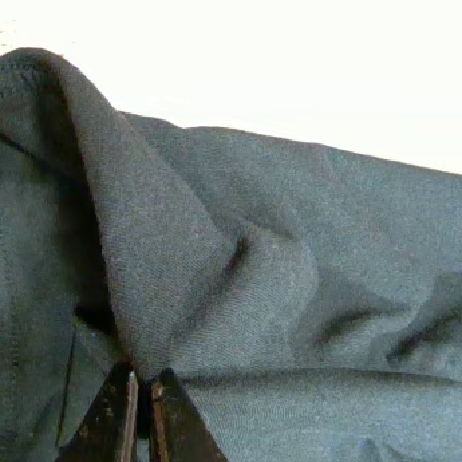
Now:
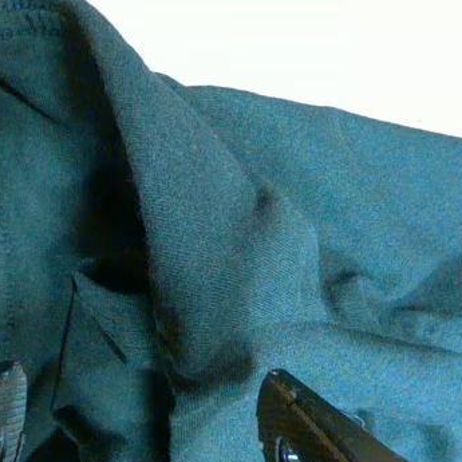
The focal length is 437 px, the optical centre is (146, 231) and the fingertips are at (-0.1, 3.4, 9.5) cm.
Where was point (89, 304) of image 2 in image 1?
[87, 344]
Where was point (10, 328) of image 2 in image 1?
[15, 368]
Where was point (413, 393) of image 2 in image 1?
[415, 429]
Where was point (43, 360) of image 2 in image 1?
[47, 397]
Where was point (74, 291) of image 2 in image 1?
[75, 330]
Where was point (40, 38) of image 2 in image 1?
[36, 94]
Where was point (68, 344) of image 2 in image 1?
[72, 380]
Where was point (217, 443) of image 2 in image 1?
out of view
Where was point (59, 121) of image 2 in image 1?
[57, 169]
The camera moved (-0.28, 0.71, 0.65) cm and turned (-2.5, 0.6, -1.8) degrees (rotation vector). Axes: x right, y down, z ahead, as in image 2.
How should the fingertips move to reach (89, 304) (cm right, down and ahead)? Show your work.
Match in image 1: (87, 344)
Lens distortion: small
Corrected for the turn = (87, 344) rotated by (2.5, -0.6, 1.8) degrees = (80, 322)
Disparity in y = 322 - 304 = 18 px
Pixels from centre = 322 - 231 = 91 px
Depth = (focal length * move down - pixels from centre * move ahead) / disparity = (437 * 0.71 - 91 * 0.65) / 18 = (310.27 - 59.15) / 18 = 251.12 / 18 = 14.0 cm
Right of the camera = (x - centre x) * depth / focal length = (89 - 146) * 14.0 / 437 = -1.8 cm
Down from the camera = (y - centre y) * depth / focal length = (304 - 231) * 14.0 / 437 = 2.3 cm
From the fingertips = (right, down, depth) - fingertips = (-1.8, 2.3, 14.0) - (-0.1, 3.4, 9.5) = (-1.7, -1.1, 4.5) cm
If I closed now, would that point be between the fingertips? no
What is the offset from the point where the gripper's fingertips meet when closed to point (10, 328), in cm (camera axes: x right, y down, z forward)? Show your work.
Match in image 1: (15, 368)
Lens distortion: small
Corrected for the turn = (15, 368) rotated by (2.5, -0.6, 1.8) degrees = (8, 344)
Disparity in y = 344 - 328 = 16 px
Pixels from centre = 344 - 231 = 113 px
Depth = (focal length * move down - pixels from centre * move ahead) / disparity = (437 * 0.71 - 113 * 0.65) / 16 = (310.27 - 73.45) / 16 = 236.82 / 16 = 14.8 cm
Right of the camera = (x - centre x) * depth / focal length = (10 - 146) * 14.8 / 437 = -4.6 cm
Down from the camera = (y - centre y) * depth / focal length = (328 - 231) * 14.8 / 437 = 3.3 cm
From the fingertips = (right, down, depth) - fingertips = (-4.6, 3.3, 14.8) - (-0.1, 3.4, 9.5) = (-4.5, -0.1, 5.3) cm
If I closed now, would that point be between the fingertips? no
